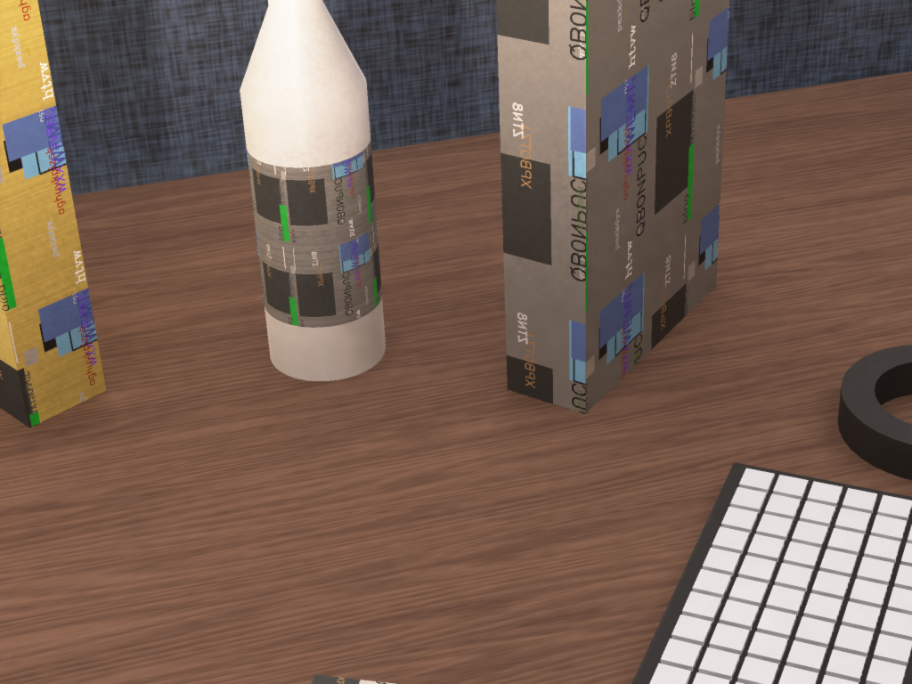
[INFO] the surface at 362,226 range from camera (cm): 103
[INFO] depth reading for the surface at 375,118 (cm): 141
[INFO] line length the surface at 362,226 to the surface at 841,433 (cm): 31
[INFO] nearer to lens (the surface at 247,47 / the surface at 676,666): surface at 676,666
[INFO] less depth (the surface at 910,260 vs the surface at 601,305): surface at 601,305
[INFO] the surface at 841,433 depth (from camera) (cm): 99
